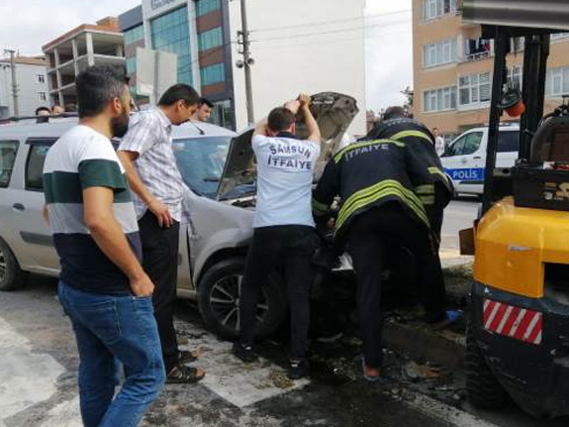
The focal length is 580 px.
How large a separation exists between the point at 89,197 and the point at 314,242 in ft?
6.32

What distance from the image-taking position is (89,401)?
277 cm

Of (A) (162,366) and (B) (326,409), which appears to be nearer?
(A) (162,366)

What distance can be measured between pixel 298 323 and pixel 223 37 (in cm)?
4414

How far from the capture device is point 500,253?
275cm

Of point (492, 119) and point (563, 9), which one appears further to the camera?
point (492, 119)

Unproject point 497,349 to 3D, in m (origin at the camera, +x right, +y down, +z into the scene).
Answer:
(1.05, 0.67, 2.80)

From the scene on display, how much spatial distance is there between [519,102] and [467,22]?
0.75m

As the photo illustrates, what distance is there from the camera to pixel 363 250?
3.80 meters

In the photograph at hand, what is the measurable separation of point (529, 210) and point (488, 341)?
70 centimetres

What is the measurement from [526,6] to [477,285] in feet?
4.51

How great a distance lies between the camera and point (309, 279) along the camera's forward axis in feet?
13.2

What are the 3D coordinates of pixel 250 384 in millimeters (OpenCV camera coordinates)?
(-220, 1127, 3818)

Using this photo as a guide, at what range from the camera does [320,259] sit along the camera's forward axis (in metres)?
4.29

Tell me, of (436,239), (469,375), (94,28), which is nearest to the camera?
(469,375)

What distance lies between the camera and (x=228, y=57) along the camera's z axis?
45016mm

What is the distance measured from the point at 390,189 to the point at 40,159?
372 centimetres

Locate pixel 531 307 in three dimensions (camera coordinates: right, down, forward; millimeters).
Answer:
(1149, 437, 2638)

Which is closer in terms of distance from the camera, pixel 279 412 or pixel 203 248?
pixel 279 412

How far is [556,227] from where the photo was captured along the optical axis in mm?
2629

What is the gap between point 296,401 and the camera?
357 cm

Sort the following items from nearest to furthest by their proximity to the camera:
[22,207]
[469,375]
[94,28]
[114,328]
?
[114,328]
[469,375]
[22,207]
[94,28]

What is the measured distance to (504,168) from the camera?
392 cm
